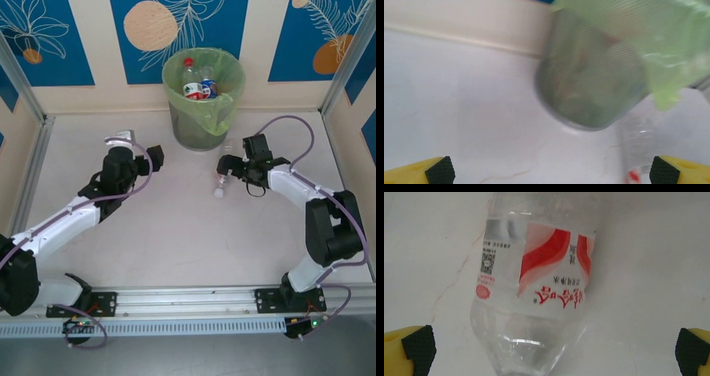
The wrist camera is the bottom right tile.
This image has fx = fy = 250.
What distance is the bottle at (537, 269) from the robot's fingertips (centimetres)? 3.8 centimeters.
